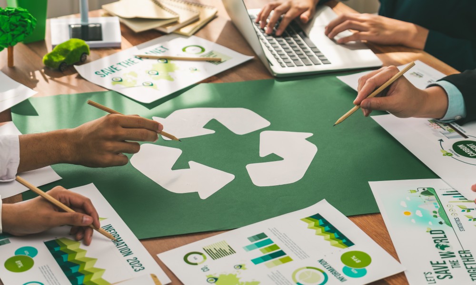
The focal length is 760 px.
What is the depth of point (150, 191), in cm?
117.3
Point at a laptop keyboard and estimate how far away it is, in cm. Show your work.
Pixel: (291, 46)
Opposite edges: (249, 15), (329, 63)
Apparent size = √((329 - 249)² + (63 - 15)²) = 93 px
True size ≈ 19.6 cm
Depth = focal length × true size / apparent size = 760 × 19.6 / 93 = 160.2 cm
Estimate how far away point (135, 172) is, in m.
1.210
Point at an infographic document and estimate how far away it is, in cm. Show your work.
Pixel: (160, 70)
Opposite edges: (83, 77), (251, 57)
Apparent size = √((251 - 83)² + (77 - 57)²) = 169 px
True size ≈ 33.5 cm
Depth = focal length × true size / apparent size = 760 × 33.5 / 169 = 150.7 cm
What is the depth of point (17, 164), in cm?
118.3
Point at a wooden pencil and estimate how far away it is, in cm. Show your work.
Pixel: (59, 204)
Opposite edges: (15, 177), (116, 239)
Apparent size = √((116 - 15)² + (239 - 177)²) = 119 px
True size ≈ 16.9 cm
Depth = focal length × true size / apparent size = 760 × 16.9 / 119 = 107.9 cm
